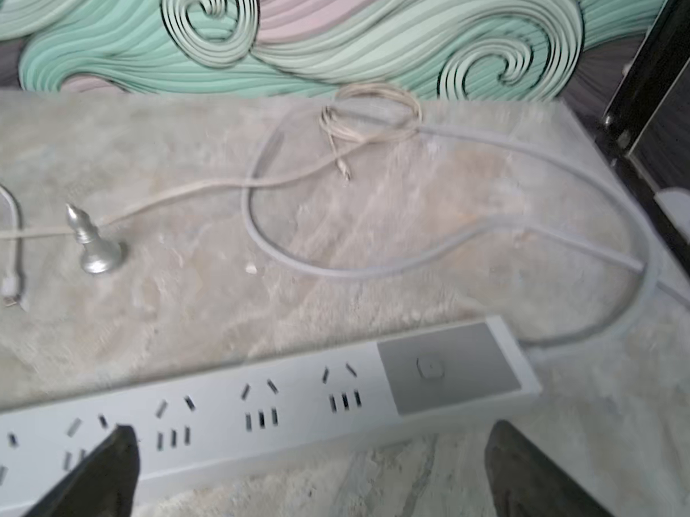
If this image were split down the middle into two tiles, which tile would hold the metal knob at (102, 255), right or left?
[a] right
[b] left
b
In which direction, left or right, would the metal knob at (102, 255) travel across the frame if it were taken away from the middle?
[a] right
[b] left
b
